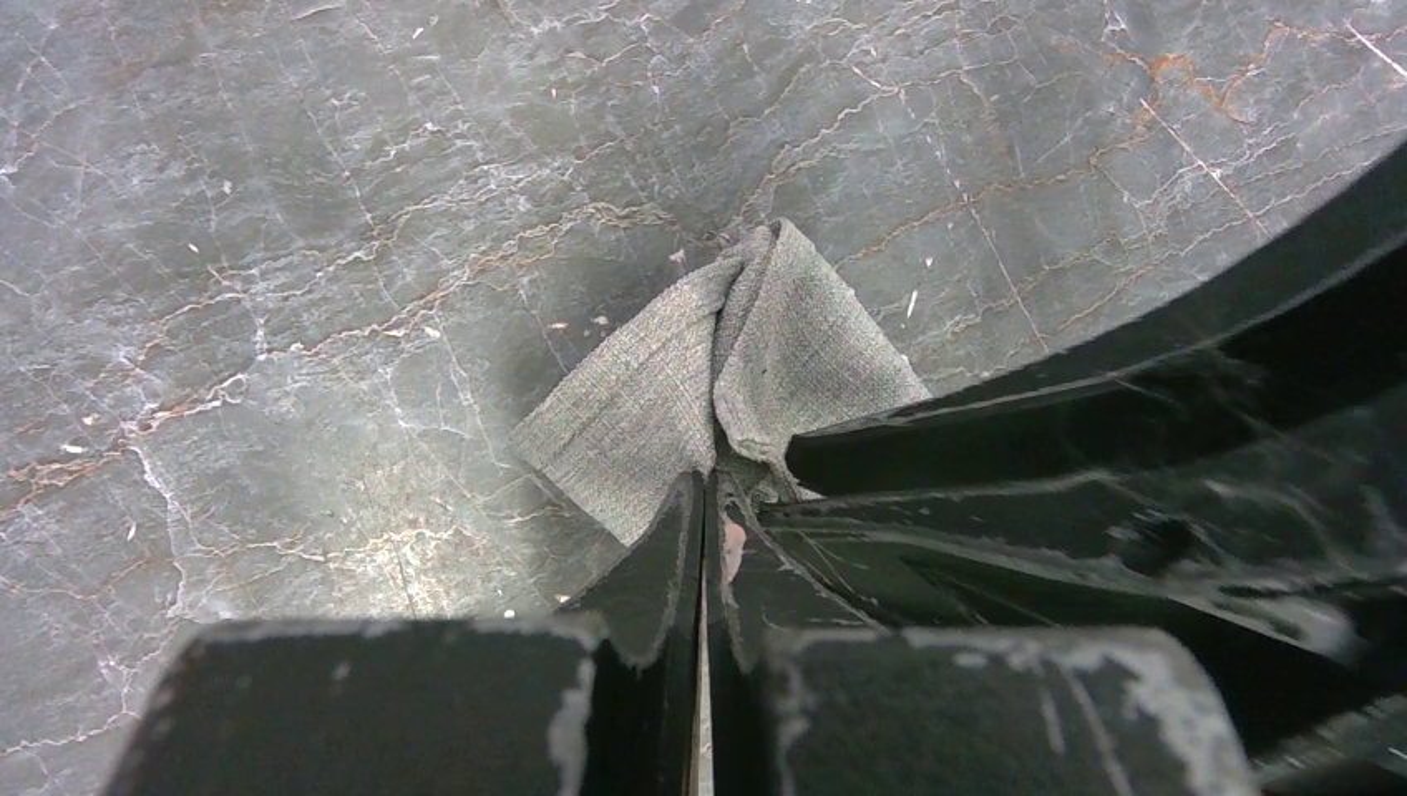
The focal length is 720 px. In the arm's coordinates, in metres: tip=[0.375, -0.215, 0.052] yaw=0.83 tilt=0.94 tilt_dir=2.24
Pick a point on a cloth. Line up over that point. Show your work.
Cloth: pixel (754, 352)
Spot straight below the gripper: (673, 477)
Error right in the image ≈ 0.016 m
Error up in the image ≈ 0.030 m
Image right, in the arm's axes = (cos(yaw), sin(yaw)) = (cos(0.83), sin(0.83)) = (0.675, 0.738)
Image up, in the arm's axes = (-sin(yaw), cos(yaw)) = (-0.738, 0.675)
Move = error right * image right + error up * image up = 0.016 * (0.675, 0.738) + 0.030 * (-0.738, 0.675) = (-0.011, 0.032) m
New position = tip + move = (0.375, -0.215) + (-0.011, 0.032) = (0.364, -0.183) m
Length of the move = sqrt((-0.011)^2 + 0.032^2) = 0.034 m
Lined up to begin with (within 0.02 m)? 0.034 >= 0.02, so no
